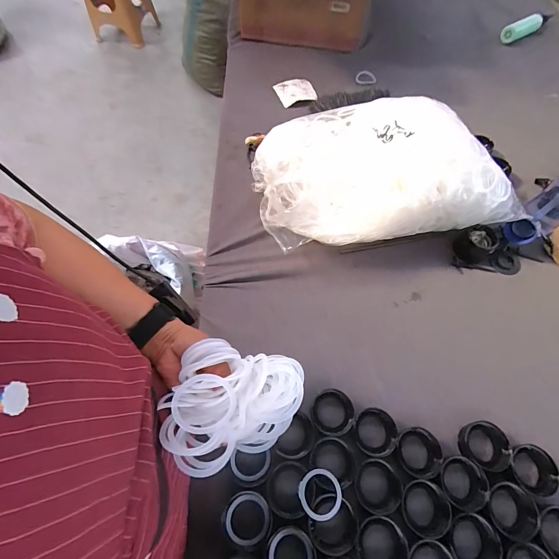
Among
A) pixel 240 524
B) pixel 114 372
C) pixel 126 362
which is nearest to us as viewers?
pixel 114 372

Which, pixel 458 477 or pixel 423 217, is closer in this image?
pixel 458 477

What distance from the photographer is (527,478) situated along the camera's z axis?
20.12 inches

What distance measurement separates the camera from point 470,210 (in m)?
0.608

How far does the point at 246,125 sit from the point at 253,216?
0.542m

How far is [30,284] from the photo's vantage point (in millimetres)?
202

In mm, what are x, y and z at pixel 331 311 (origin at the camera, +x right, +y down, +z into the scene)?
(99, 61, 616)

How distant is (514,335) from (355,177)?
44.3 cm

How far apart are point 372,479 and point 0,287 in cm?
53.1

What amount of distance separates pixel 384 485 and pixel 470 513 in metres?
0.119

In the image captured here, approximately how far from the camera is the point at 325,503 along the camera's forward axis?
1.514ft

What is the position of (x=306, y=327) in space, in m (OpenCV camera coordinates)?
(0.051, 0.088, 0.600)

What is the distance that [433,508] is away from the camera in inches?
18.92

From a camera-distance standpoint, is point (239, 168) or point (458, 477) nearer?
point (458, 477)

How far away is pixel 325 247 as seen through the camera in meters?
0.654

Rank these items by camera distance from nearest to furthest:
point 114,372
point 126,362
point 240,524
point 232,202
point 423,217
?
point 114,372 < point 126,362 < point 240,524 < point 423,217 < point 232,202

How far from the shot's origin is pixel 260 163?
2.252 ft

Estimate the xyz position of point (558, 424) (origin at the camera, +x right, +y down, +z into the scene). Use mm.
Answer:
(495, 257, 573)

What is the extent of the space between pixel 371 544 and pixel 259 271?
1.545 ft

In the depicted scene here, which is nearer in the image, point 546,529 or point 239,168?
point 546,529

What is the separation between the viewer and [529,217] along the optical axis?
0.640 m

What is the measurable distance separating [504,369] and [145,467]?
0.645m

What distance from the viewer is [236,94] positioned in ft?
3.453
